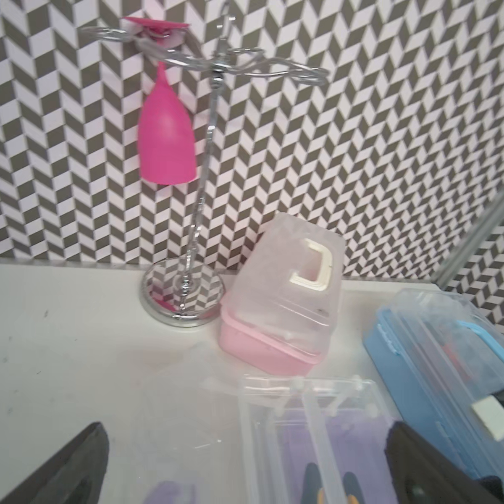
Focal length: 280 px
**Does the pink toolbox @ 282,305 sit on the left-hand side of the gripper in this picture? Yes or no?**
No.

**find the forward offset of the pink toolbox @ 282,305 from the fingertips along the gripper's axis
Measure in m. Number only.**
0.24

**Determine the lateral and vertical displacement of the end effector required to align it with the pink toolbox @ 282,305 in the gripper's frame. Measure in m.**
0.07 to the right / 0.12 down

